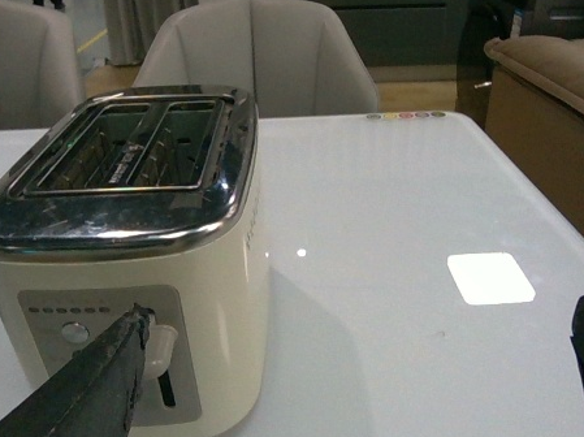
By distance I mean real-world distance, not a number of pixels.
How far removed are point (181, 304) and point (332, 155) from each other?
1.720ft

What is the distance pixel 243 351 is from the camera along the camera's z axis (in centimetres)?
33.3

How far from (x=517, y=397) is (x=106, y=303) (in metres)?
0.31

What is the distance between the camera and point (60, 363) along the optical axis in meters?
0.29

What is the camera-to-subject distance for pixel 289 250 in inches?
22.42

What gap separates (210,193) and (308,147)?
1.702 ft

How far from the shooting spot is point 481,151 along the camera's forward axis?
764 millimetres

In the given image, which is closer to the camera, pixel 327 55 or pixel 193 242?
pixel 193 242

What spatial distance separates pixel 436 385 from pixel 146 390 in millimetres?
228

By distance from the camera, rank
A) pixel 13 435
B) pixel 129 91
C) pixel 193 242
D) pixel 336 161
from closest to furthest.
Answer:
pixel 13 435, pixel 193 242, pixel 129 91, pixel 336 161

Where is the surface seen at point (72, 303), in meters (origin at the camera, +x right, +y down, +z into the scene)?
(-0.114, 0.044, 0.271)

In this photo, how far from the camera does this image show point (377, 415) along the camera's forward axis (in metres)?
0.39

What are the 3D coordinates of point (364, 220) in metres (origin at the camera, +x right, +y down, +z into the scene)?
(0.087, 0.002, 0.617)

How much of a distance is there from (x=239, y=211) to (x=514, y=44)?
1649 mm

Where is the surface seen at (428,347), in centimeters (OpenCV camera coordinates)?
(11.7, 11.1, 44.6)

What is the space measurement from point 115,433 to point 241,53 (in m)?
1.05

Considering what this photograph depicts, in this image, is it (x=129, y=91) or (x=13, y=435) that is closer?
(x=13, y=435)

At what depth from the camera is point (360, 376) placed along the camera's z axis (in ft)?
1.39

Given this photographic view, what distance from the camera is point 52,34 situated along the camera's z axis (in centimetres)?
103.1

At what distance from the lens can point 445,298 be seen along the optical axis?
49.8cm

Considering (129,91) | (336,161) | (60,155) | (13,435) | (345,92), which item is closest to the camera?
(13,435)

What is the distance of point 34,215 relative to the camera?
274 millimetres

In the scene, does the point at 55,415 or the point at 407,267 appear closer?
the point at 55,415
